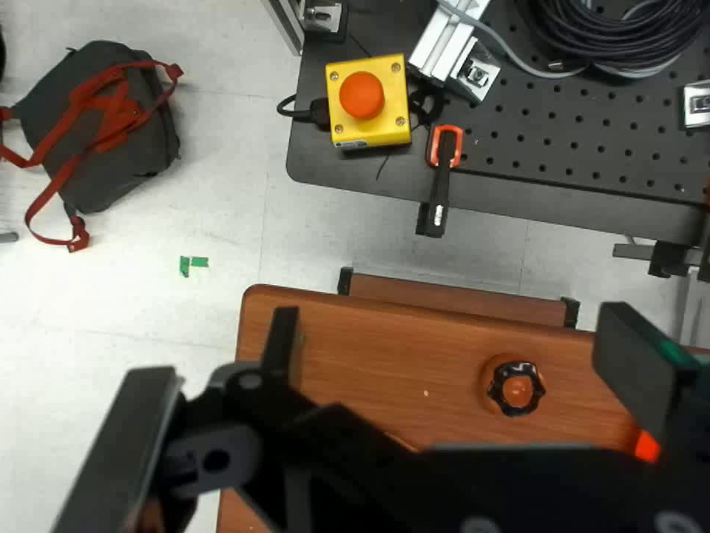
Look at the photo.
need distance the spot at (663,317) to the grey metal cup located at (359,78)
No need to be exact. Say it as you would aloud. no grey metal cup visible
